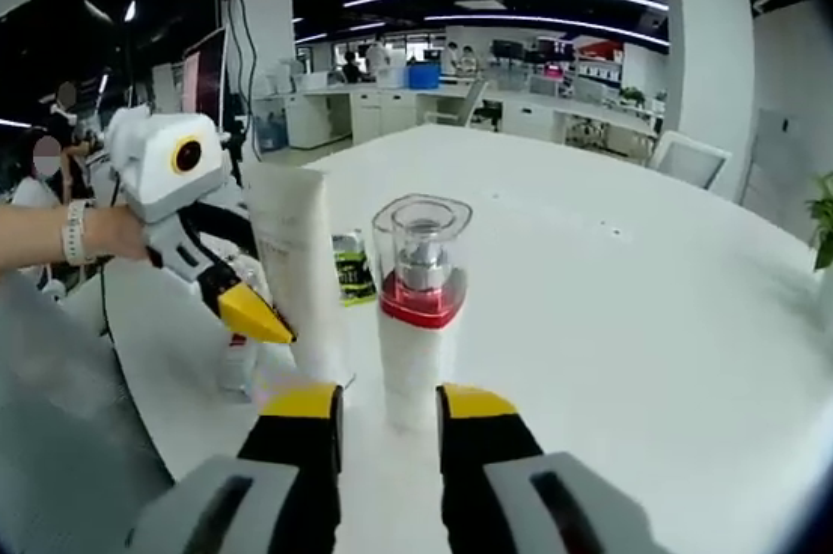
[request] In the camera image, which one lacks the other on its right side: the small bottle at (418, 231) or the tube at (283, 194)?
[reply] the small bottle
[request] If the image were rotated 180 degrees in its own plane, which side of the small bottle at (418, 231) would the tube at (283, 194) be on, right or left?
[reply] right
